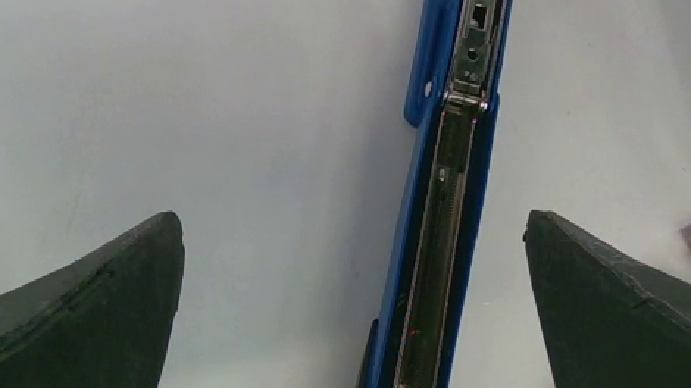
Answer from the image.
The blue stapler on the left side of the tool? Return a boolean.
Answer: false
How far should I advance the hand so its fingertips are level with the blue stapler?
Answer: approx. 7.2 centimetres
